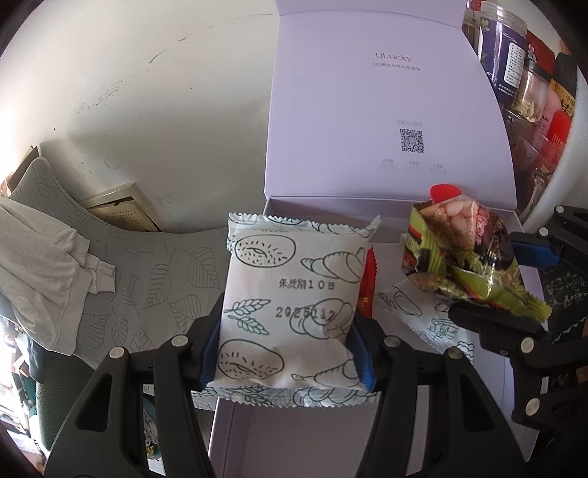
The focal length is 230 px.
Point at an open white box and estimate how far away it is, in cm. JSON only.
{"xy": [386, 110], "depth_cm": 14.4}
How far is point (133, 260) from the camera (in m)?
0.552
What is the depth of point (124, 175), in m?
0.496
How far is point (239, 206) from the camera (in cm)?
58.5
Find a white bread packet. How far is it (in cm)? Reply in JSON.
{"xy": [294, 294], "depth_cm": 8.2}
